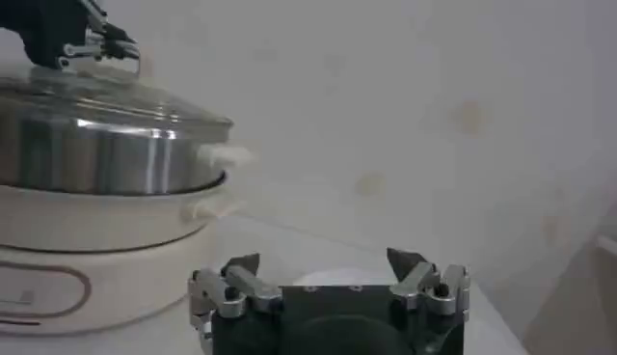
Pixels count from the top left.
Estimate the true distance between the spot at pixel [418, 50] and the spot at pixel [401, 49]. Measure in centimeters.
3.2
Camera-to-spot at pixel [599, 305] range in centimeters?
62.7
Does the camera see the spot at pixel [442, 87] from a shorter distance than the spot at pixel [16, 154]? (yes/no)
no
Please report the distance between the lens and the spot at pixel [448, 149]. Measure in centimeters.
60.7
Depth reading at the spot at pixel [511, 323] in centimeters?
66.7
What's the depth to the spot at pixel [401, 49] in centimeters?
58.4
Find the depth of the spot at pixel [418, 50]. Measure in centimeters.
57.9
